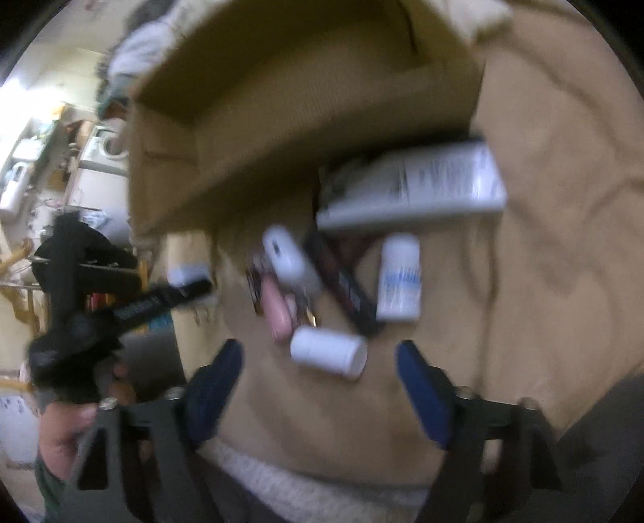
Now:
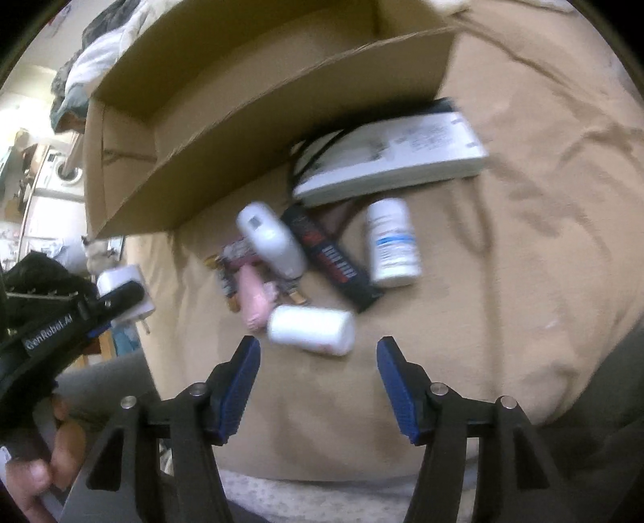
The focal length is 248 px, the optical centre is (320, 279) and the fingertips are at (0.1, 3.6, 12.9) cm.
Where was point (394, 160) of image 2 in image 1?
[413, 198]
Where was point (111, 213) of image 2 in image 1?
[153, 217]
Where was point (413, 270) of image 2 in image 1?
[415, 312]
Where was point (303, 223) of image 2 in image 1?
[322, 250]
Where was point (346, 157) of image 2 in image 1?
[368, 189]
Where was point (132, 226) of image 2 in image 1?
[172, 230]
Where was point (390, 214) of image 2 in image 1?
[403, 250]
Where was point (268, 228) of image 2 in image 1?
[288, 255]
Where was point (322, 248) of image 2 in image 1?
[336, 277]
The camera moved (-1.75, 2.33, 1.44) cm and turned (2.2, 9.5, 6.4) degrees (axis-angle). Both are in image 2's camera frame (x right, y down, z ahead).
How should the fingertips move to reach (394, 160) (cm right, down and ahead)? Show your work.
Same point in image 1: (413, 198)
Lens distortion: too large to triangulate
Estimated depth: about 12.8 cm
Right of the camera: about 4.3 cm
Down from the camera: about -6.9 cm
Offset = (right, down, depth) - fingertips = (4.3, -6.9, 12.8) - (0.1, 3.6, 12.9) = (4.2, -10.5, -0.1) cm
Between the fingers? no
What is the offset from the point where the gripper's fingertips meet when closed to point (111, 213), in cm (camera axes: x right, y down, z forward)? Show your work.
Same point in image 1: (153, 217)
Lens distortion: too large to triangulate
Estimated depth: about 16.1 cm
Right of the camera: about -19.1 cm
Down from the camera: about -6.0 cm
Offset = (right, down, depth) - fingertips = (-19.1, -6.0, 16.1) - (0.1, 3.6, 12.9) = (-19.2, -9.6, 3.2) cm
Between the fingers? no
